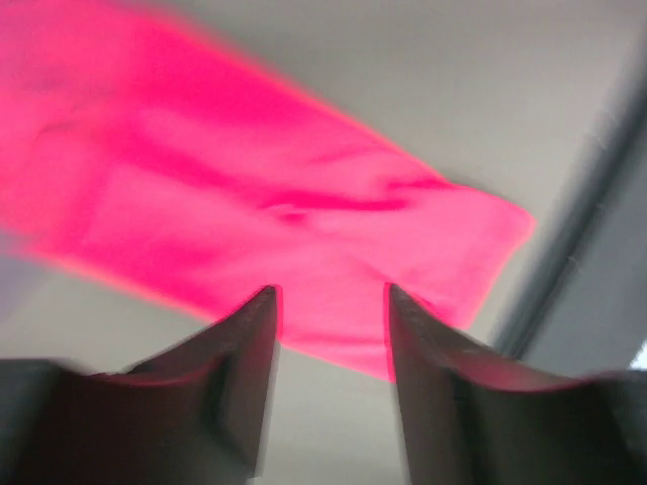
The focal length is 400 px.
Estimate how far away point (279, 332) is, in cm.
36.8
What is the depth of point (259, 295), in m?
0.127
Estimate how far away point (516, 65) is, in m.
0.315
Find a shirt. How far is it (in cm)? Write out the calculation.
Pixel: (254, 202)
Endpoints: (196, 315), (279, 80)
Size in the image = √((279 - 196)² + (315 - 80)²) = 249 px
Real size ≈ 21.4 cm
Depth = focal length · real size / size in the image = 400 · 21.4 / 249 = 34.4 cm
